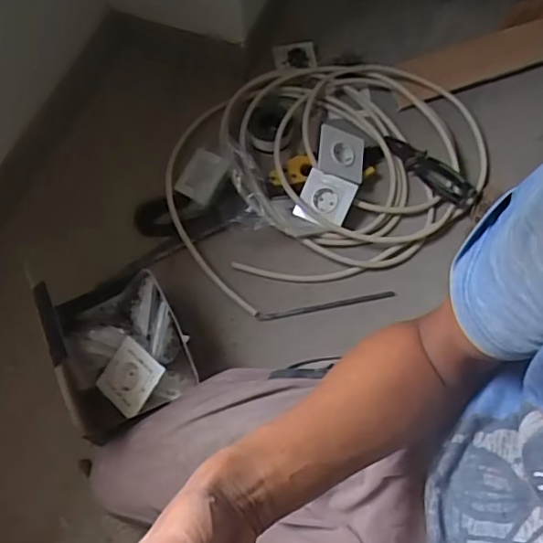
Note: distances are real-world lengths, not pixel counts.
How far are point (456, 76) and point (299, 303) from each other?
56.3cm

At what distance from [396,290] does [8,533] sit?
0.685 meters

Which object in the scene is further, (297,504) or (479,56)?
(479,56)

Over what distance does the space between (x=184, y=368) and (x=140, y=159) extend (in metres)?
0.549

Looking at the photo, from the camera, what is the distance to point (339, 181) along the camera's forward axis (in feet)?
3.105

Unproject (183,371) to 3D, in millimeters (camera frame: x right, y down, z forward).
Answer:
(-131, 149, 824)

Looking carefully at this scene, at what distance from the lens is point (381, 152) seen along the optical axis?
103.4 centimetres

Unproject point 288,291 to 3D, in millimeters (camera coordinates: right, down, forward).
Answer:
(28, 33, 924)

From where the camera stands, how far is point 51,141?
110.6 centimetres

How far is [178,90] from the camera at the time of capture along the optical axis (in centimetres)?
93.5

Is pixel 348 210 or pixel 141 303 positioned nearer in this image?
pixel 141 303

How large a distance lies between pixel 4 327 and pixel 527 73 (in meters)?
1.073

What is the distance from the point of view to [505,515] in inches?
15.60

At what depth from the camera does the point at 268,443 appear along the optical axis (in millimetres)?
370

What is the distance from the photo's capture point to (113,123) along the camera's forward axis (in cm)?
105.0

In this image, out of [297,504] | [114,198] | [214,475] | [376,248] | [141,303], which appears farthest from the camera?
[114,198]

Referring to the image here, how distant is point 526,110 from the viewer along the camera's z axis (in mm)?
1056

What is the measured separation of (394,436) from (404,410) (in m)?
0.021

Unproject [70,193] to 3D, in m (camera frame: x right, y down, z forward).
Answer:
(-0.456, -0.178, 1.257)

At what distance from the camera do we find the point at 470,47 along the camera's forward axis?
1.105 metres

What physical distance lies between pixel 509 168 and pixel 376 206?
0.263 m

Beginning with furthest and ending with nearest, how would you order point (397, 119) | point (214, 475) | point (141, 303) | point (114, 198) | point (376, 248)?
point (114, 198) > point (397, 119) > point (376, 248) > point (141, 303) > point (214, 475)

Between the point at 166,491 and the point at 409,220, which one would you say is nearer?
the point at 166,491
